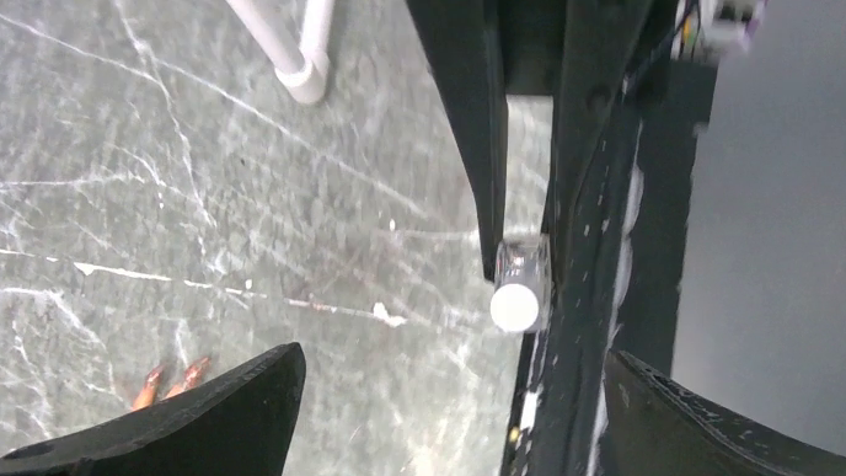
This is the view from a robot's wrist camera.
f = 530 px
the white cap at pixel (x=514, y=300) lateral position vs fingertips ... 2.0 cm to the right
the white cap at pixel (x=514, y=300) offset from the fingertips along pointing direction ... 4.1 cm
